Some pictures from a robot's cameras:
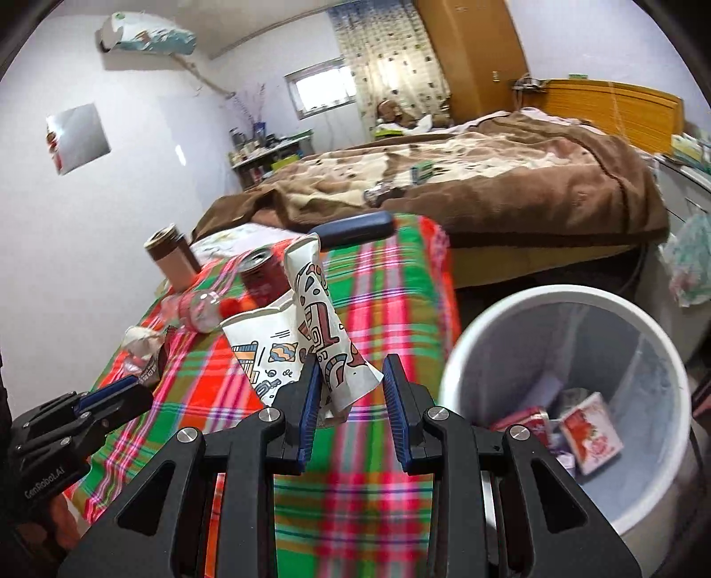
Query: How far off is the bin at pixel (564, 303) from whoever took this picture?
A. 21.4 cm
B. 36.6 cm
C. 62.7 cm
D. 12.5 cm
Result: A
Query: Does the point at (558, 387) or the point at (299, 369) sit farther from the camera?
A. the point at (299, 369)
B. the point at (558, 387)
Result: B
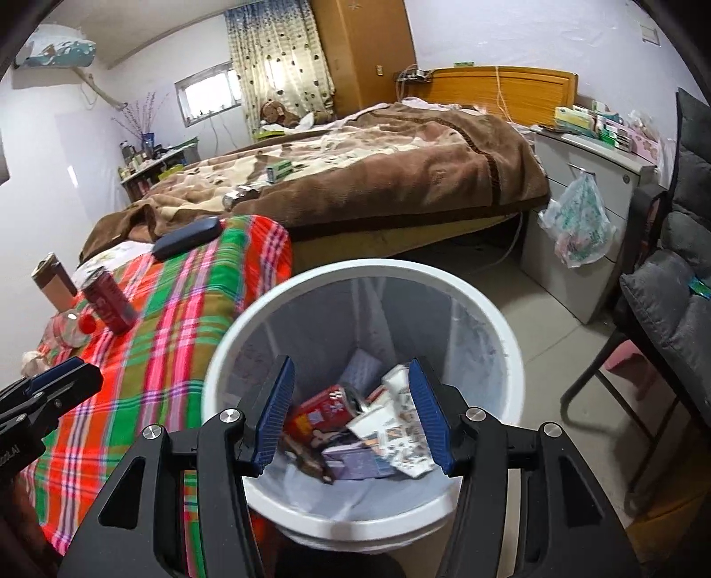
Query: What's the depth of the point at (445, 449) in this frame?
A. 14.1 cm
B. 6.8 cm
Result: B
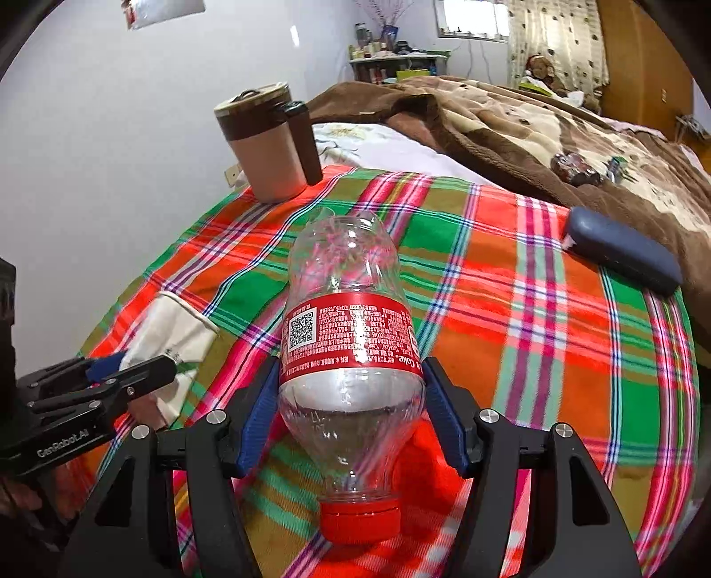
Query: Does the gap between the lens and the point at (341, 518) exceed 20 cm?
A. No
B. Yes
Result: A
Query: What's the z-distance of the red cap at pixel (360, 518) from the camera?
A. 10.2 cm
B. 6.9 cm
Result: B
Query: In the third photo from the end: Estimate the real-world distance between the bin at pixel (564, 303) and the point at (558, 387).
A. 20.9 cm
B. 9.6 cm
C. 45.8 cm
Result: B
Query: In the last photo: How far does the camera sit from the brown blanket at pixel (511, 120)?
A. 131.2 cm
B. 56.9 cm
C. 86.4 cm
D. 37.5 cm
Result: B
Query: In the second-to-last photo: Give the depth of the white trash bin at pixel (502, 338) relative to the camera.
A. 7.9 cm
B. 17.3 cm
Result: B
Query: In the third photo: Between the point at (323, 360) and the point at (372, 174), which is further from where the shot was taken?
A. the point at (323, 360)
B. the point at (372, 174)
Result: B
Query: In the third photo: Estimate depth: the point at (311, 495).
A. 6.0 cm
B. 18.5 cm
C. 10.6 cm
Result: C
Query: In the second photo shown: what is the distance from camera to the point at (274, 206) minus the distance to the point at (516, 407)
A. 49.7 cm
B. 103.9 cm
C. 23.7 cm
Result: A
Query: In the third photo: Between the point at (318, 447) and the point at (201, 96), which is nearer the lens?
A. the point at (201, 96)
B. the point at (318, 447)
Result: B
